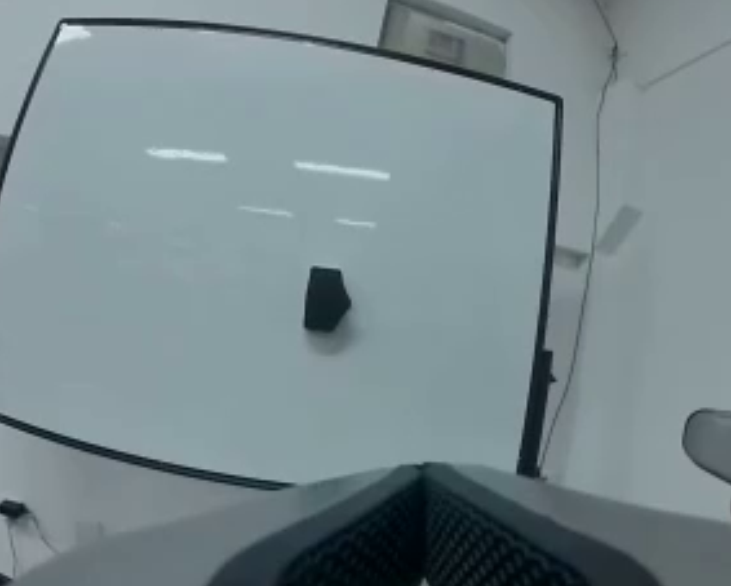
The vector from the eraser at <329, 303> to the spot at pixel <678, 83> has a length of 54.8 in.
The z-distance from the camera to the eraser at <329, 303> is 26.6 in.
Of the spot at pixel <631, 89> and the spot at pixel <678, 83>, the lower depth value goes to the spot at pixel <678, 83>.
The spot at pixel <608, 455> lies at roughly 43.7 in from the camera.
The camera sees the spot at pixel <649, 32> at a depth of 43.4 in.
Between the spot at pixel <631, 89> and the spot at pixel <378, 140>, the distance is 45.3 in.
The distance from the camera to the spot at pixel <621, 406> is 43.4 in.
